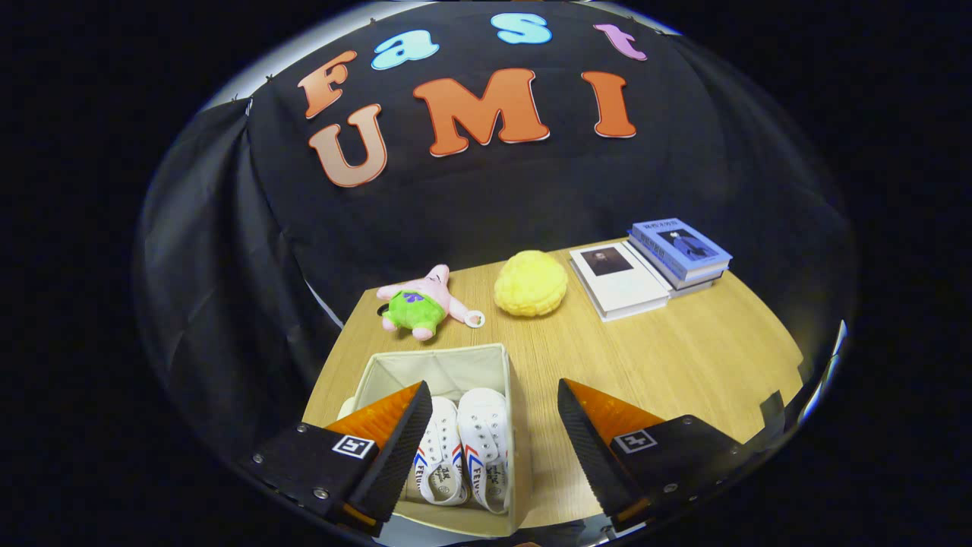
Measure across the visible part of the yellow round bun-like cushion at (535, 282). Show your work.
True size ≈ 14.7 cm
Opposite edges: (495, 282), (566, 282)
Size in pixels = 566 − 495 = 71 px
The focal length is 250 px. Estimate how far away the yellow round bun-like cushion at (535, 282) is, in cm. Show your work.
Depth = focal length × true size ÷ size in pixels = 250 × 14.7 ÷ 71 = 51.8 cm
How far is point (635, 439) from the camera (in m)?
0.062
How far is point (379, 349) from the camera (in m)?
0.537
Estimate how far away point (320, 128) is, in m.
0.522
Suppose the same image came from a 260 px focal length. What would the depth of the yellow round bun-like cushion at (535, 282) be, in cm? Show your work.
Depth = focal length × true size ÷ size in pixels = 260 × 14.7 ÷ 71 = 53.8 cm
